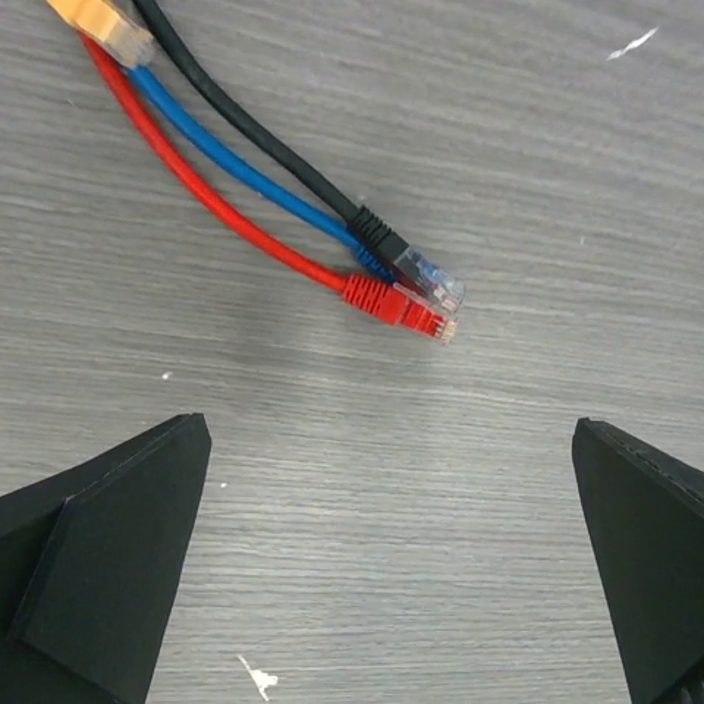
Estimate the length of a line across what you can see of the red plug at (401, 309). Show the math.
Physical size ≈ 4.3 cm
Endpoints: (347, 282), (452, 334)
Apparent size = √((452 - 347)² + (334 - 282)²) = 117 px
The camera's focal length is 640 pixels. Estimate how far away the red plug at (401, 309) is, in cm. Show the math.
Distance from the camera = focal length × physical size / apparent size = 640 × 4.3 / 117 = 23.5 cm
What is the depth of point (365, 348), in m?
0.241
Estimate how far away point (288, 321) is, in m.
0.232
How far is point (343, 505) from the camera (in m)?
0.248
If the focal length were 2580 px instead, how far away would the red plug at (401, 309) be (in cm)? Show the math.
Distance from the camera = focal length × physical size / apparent size = 2580 × 4.3 / 117 = 94.8 cm
